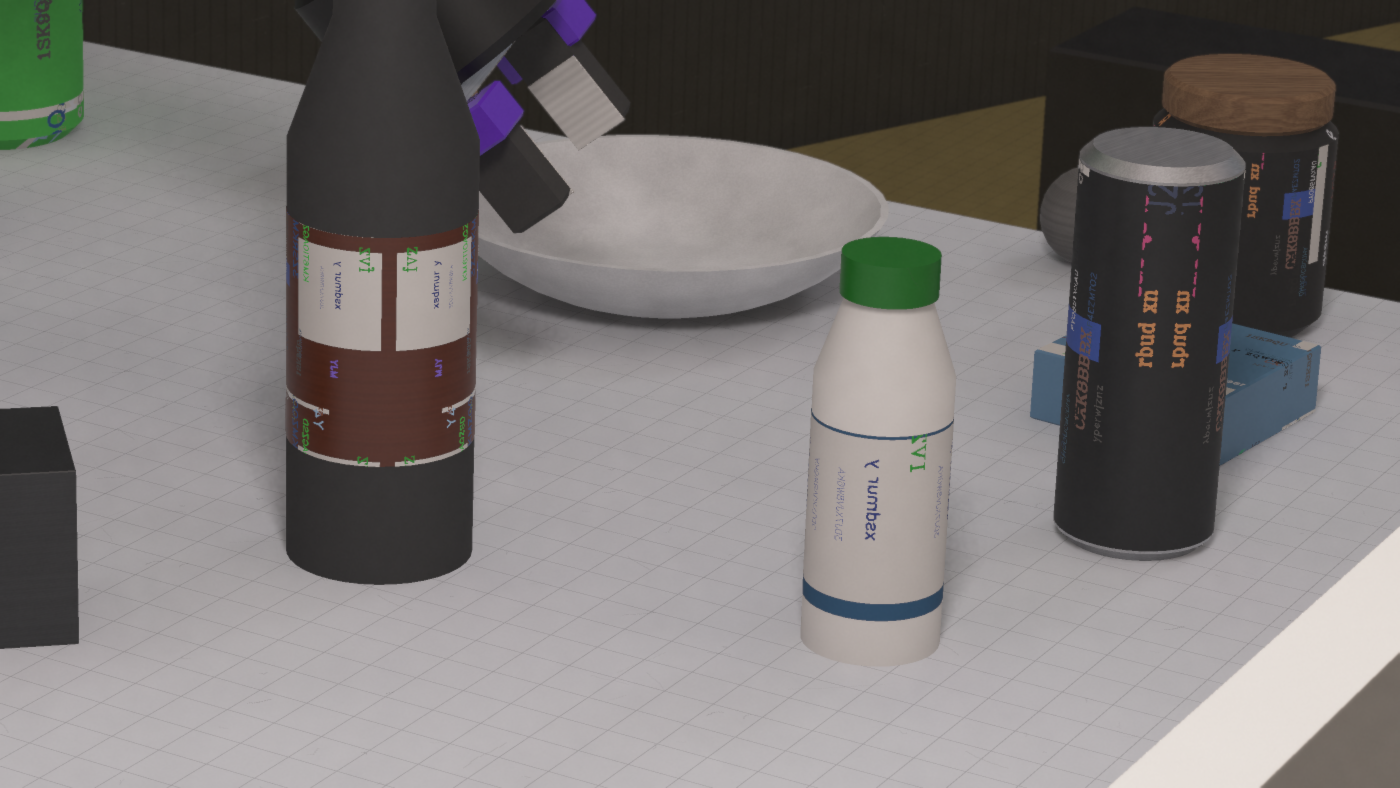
<question>Which one's further back, the can near <1148, 342> or the spot at <723, 167>?</question>
<answer>spot at <723, 167></answer>
<question>Compute the depth difference, the bowl near <684, 226> minus the bottle near <879, 462>. In cm, please. Digits only.</question>
<answer>41</answer>
<question>From the camera, how far is the spot at <92, 36>, in cm? Digits only.</question>
<answer>426</answer>
<question>Checking: how far is the spot at <27, 567> from my camera right now, in cm? Digits only.</question>
<answer>120</answer>
